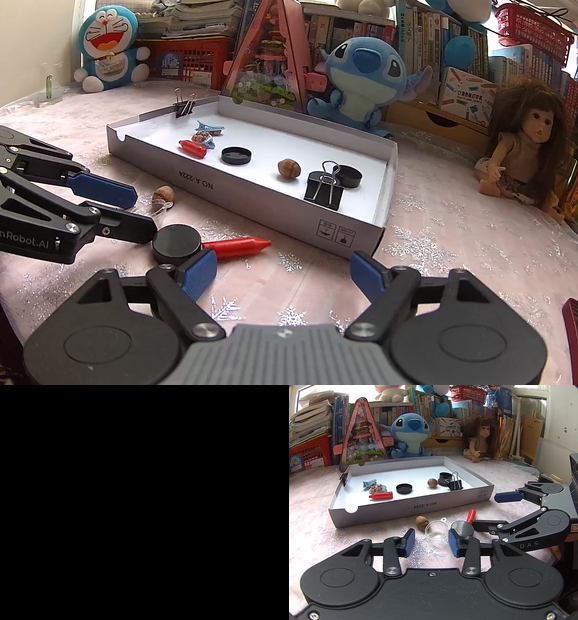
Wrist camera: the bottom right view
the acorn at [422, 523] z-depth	181 millimetres
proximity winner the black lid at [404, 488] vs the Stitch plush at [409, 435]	the black lid
